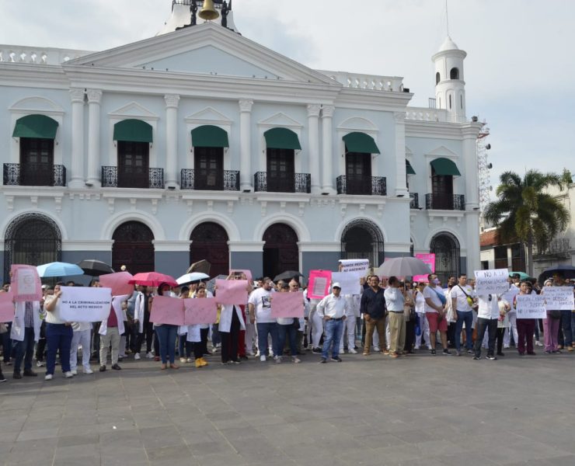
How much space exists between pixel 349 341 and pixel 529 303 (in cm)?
429

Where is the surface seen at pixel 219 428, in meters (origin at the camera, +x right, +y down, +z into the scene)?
(-0.81, 2.33, 6.82)

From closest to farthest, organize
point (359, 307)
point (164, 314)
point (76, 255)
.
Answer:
1. point (164, 314)
2. point (359, 307)
3. point (76, 255)

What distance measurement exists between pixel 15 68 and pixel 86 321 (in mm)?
14299

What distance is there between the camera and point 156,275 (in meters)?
12.9

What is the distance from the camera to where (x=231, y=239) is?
74.3ft

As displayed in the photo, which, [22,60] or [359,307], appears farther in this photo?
[22,60]

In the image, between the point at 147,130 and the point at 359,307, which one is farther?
the point at 147,130

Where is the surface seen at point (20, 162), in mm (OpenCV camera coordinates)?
(-9936, -2618, 21297)

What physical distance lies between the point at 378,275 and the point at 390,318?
175 cm

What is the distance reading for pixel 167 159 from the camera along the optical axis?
22.3 m

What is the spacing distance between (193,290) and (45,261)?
1048 cm

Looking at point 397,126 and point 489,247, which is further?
point 489,247

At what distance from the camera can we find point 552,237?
1222 inches

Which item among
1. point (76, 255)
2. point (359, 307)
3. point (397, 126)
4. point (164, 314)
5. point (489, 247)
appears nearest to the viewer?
point (164, 314)

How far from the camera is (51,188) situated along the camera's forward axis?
2089 cm

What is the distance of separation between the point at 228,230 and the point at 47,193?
681 cm

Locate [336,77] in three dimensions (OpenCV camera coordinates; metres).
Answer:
(2.14, -6.74, 24.77)

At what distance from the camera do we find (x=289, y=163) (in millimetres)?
24062

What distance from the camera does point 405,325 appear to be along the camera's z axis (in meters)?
13.4

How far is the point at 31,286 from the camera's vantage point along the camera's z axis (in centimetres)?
1100

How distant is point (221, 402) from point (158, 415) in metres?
1.03

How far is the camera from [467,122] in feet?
92.0
